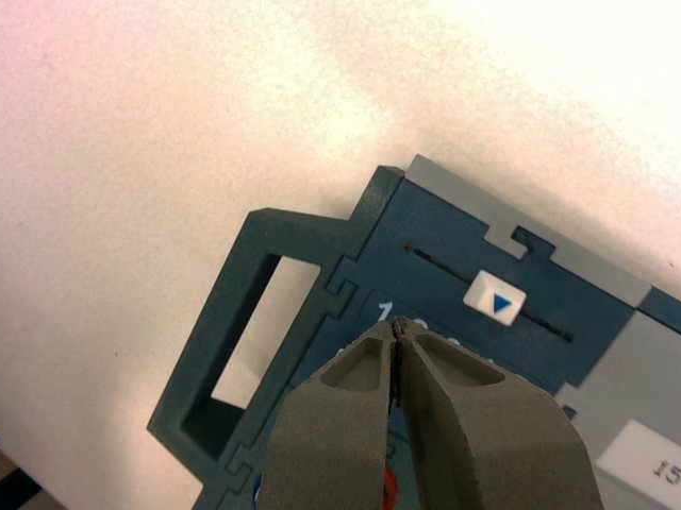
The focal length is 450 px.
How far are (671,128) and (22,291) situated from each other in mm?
419

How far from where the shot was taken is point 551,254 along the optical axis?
165 mm

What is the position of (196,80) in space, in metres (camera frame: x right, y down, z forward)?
(-0.086, -0.105, 0.275)

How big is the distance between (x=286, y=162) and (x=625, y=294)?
190mm

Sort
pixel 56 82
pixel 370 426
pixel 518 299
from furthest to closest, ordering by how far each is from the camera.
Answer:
pixel 56 82 → pixel 518 299 → pixel 370 426

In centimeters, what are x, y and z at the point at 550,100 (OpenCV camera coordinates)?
(11.4, -8.4, 23.8)

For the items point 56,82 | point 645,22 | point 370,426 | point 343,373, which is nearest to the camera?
point 370,426

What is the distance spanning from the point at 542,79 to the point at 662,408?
170 millimetres

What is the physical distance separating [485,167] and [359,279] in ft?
0.385

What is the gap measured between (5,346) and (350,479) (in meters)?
0.363

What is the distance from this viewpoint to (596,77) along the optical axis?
0.232 meters

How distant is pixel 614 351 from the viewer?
0.166m

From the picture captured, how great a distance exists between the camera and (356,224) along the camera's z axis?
0.179m

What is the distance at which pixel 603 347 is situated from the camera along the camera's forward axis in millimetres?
166

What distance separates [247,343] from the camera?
0.296 metres

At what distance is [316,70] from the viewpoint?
0.854 ft

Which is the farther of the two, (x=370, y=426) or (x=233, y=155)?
(x=233, y=155)

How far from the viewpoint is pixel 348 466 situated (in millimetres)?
69

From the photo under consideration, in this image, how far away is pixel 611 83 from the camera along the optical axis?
0.231 meters

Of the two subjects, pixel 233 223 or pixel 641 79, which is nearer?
pixel 641 79

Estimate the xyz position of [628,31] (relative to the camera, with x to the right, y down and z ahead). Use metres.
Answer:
(0.149, -0.116, 0.225)

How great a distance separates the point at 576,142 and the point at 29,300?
36.8cm

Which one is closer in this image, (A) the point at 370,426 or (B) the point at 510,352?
(A) the point at 370,426
